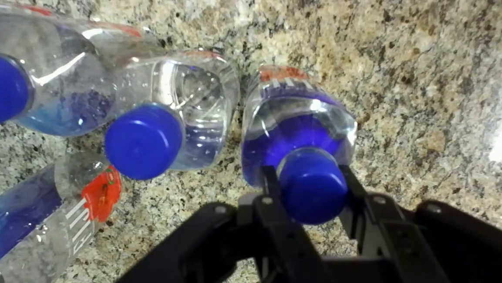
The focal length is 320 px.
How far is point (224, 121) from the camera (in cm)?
18.7
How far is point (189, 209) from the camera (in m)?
0.35
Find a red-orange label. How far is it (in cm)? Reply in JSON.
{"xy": [101, 193], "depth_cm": 28.7}
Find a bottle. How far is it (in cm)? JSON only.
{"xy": [33, 227], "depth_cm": 21.6}
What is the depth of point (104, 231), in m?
0.37
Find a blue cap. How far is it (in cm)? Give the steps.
Pixel: (143, 134)
Edges: (119, 170), (169, 112)
Size in pixels = √((169 − 119)² + (170 − 112)²) = 77 px
Physical size ≈ 3.3 cm
Depth = focal length × physical size / size in pixels = 320 × 3.3 / 77 = 13.7 cm
